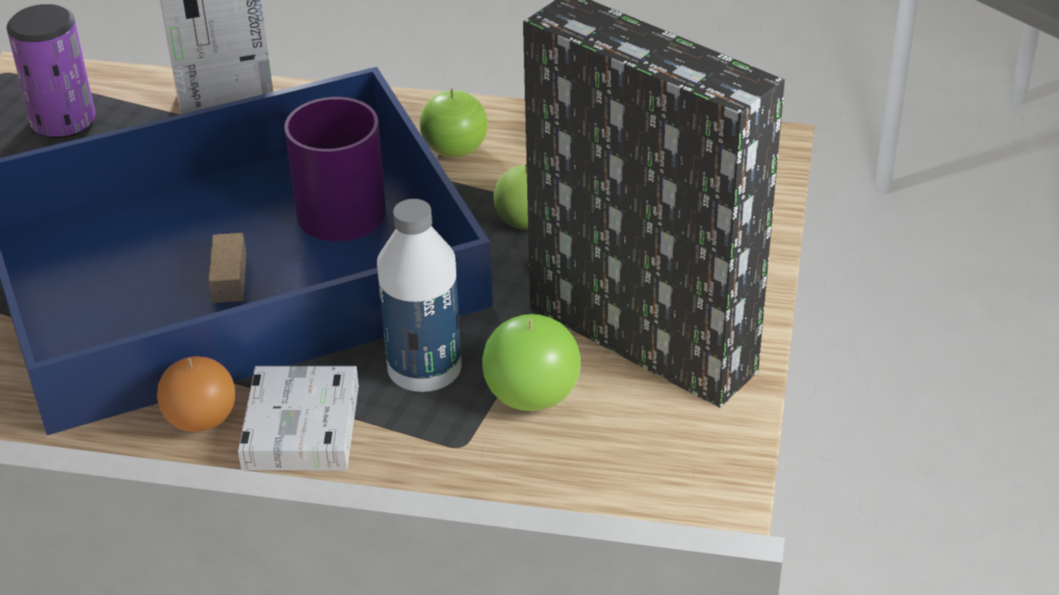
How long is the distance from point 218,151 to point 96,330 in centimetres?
24.7

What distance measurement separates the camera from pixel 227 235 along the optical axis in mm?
1626

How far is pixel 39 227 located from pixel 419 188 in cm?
36.1

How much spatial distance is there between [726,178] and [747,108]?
6.3 centimetres

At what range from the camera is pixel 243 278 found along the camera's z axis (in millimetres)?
1610

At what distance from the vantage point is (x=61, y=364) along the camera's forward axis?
4.714ft

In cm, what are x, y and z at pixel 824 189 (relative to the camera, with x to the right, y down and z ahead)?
(49.9, -18.3, 300.3)

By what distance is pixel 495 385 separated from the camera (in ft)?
4.773

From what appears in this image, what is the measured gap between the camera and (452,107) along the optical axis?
5.645ft

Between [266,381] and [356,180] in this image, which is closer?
[266,381]

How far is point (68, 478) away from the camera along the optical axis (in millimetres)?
1146

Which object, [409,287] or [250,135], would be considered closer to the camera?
[409,287]

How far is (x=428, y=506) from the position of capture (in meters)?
1.113

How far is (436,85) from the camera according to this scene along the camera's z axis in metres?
3.261

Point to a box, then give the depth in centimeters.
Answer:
(227, 268), 159.0 centimeters

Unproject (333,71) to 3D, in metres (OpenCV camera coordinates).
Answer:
(-0.365, -0.421, 3.303)

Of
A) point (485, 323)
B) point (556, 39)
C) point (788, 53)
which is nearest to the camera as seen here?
point (556, 39)

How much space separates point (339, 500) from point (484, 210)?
2.028 ft

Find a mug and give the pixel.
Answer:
(339, 176)
